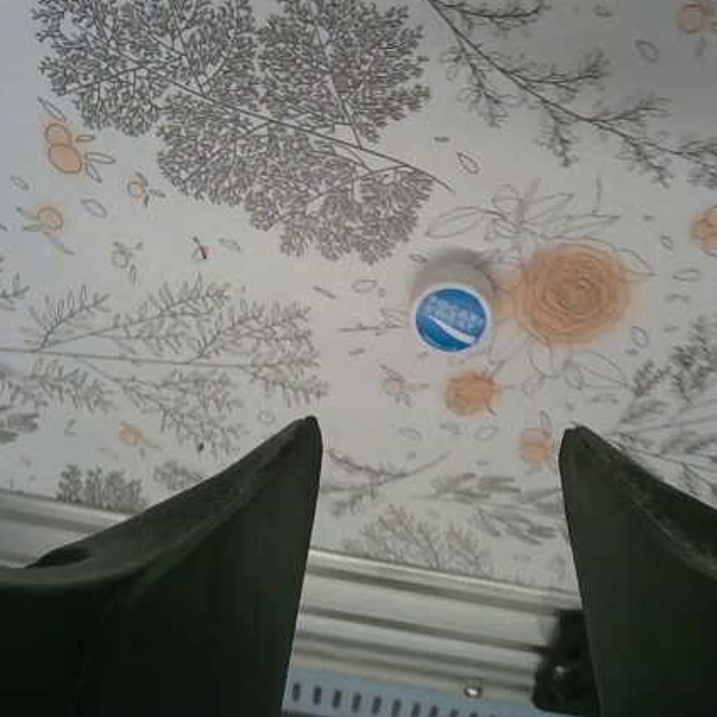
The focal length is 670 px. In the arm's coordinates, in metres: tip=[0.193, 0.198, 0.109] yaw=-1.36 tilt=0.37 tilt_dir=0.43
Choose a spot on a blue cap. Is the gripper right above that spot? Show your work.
Blue cap: pixel (452, 318)
Where the gripper would land: (463, 285)
Gap right in the picture ≈ -0.003 m
Gap up in the picture ≈ -0.012 m
Picture right, in the arm's axes = (cos(yaw), sin(yaw)) = (cos(-1.36), sin(-1.36)) = (0.209, -0.978)
Picture up, in the arm's axes = (-sin(yaw), cos(yaw)) = (0.978, 0.209)
Move = gap right · picture right + gap up · picture up = -0.003 · (0.209, -0.978) + (-0.012) · (0.978, 0.209) = (-0.012, 0.000) m
Goal = tip + move = (0.193, 0.198) + (-0.012, 0.000) = (0.181, 0.198) m
Distance to move = √((-0.012)² + 0.000²) = 0.012 m
Lined up (within 0.02 m)? 0.012 < 0.02, so yes
